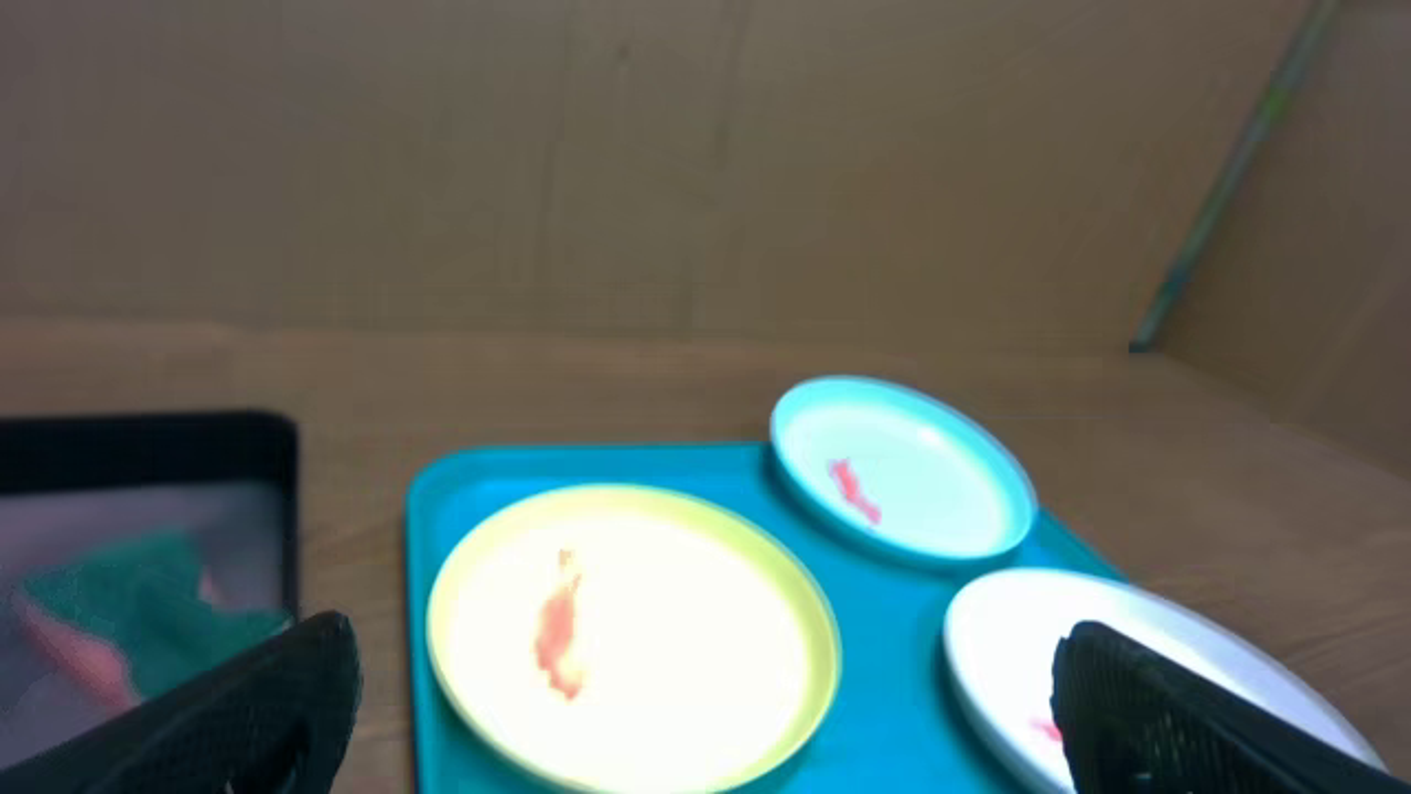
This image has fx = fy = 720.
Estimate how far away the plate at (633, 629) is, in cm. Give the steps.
Actual span: about 18.4 cm
Opposite edges: (428, 638), (836, 638)
Span in the image = 836 - 428 = 408 px
Distance from the camera = focal length * actual span / span in the image = 720 * 18.4 / 408 = 32.5 cm
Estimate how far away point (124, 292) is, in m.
0.496
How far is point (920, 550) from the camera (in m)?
0.424
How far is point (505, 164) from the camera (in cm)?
55.6
